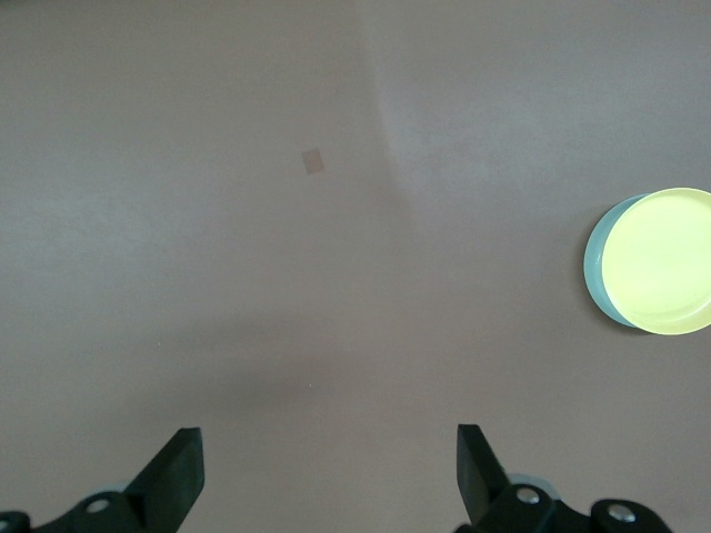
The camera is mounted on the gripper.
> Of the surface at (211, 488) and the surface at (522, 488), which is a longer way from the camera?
The surface at (211, 488)
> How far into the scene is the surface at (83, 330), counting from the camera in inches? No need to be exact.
Approximately 24 inches
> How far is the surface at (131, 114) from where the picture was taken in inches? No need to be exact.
Approximately 22 inches
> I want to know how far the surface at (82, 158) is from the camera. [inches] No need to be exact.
Approximately 22 inches
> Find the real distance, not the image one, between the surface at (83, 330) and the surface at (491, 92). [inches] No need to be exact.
Approximately 25 inches
